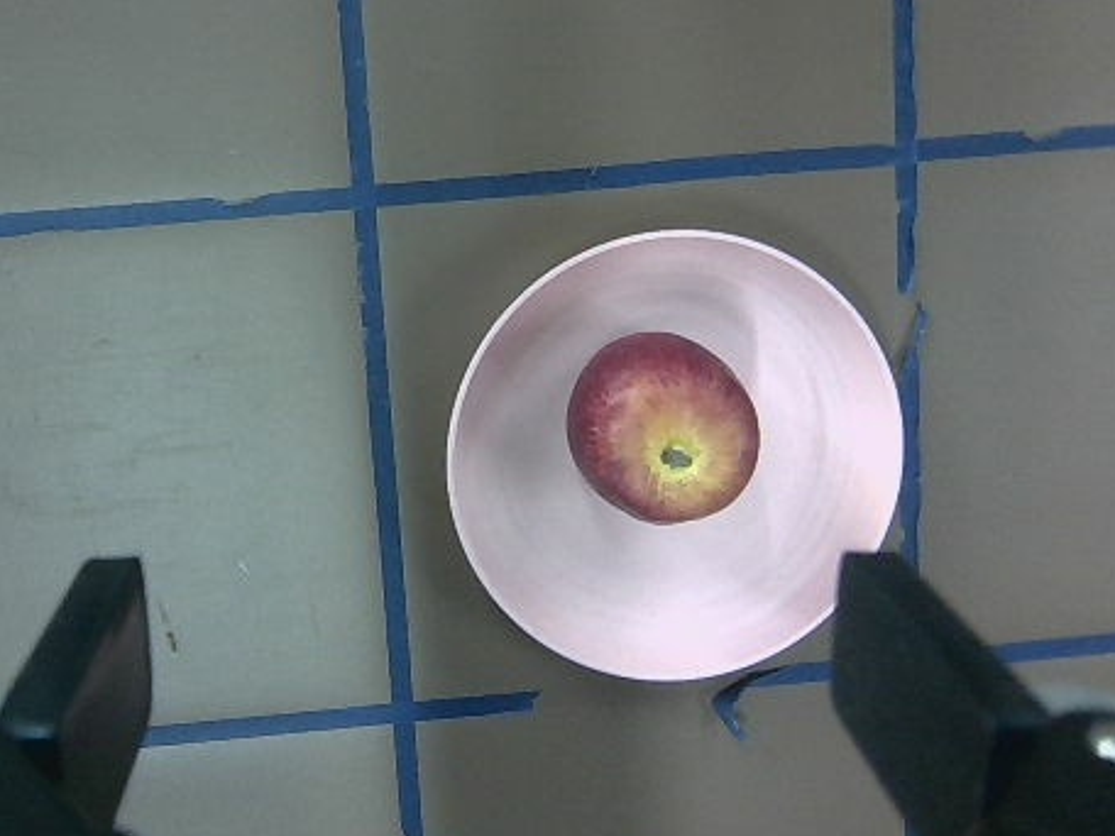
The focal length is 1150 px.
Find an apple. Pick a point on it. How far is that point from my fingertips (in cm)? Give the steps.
Where the fingertips would meet: pixel (488, 583), depth ≈ 15.9 cm
Apple: pixel (661, 419), depth ≈ 43.4 cm
Forward = object depth - fingertip depth = 43.4 - 15.9 = 27.5 cm
Right of the fingertips ≈ 8.5 cm
Down from the fingertips ≈ 0.4 cm
Distance = √(forward² + right² + down²) = √(27.5² + 8.5² + 0.4²) = 28.8 cm
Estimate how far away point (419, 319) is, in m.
0.499
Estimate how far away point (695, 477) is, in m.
0.437
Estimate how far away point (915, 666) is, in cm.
12.1
